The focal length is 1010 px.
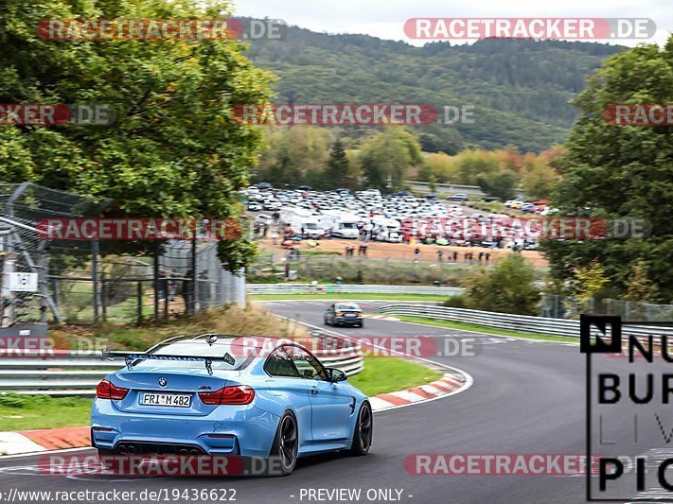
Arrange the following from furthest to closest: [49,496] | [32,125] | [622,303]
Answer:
[622,303] → [32,125] → [49,496]

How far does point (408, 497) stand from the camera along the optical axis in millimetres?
8422

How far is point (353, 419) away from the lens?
11202 millimetres

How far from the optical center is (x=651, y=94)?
46.5 m

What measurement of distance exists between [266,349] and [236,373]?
769 millimetres

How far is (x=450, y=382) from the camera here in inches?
915

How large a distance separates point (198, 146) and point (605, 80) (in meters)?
31.4

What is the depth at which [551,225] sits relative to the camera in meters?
48.5

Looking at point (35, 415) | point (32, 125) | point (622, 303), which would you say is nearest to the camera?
point (35, 415)

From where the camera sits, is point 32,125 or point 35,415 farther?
point 32,125

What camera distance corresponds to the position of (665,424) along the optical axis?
15319mm

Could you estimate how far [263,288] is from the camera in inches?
2781

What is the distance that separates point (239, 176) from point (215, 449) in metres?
16.9

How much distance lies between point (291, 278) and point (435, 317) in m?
26.4

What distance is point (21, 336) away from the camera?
16.9 meters

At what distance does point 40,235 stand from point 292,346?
9332mm

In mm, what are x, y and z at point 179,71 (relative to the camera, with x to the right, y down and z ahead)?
(-3573, -4112, 23054)

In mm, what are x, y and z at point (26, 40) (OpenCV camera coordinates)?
(-6566, -4485, 21488)

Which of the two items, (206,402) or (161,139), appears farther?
(161,139)

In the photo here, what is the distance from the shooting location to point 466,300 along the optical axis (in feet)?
171

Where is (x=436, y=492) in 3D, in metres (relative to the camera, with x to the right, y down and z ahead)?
(0.87, 2.08, 8.75)

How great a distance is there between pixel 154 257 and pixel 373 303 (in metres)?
45.1
